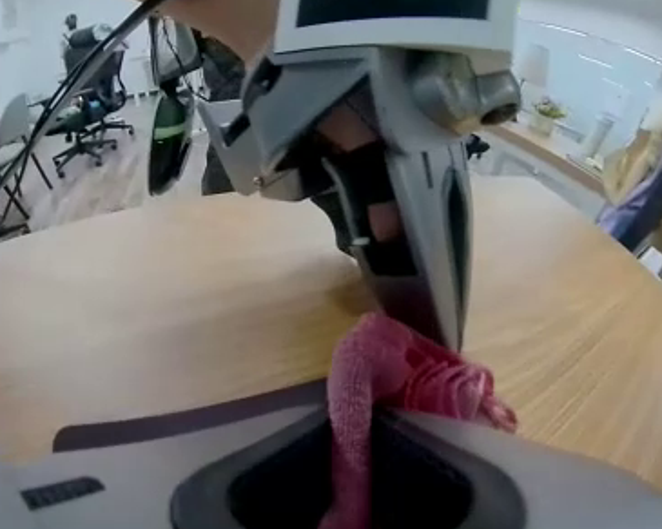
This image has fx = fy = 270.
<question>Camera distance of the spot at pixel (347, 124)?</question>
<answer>About 8.6 cm</answer>
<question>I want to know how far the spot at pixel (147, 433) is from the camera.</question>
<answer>About 9.6 cm</answer>
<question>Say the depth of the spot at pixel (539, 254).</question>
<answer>About 22.7 cm</answer>
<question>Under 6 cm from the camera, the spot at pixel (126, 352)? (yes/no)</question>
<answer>No</answer>
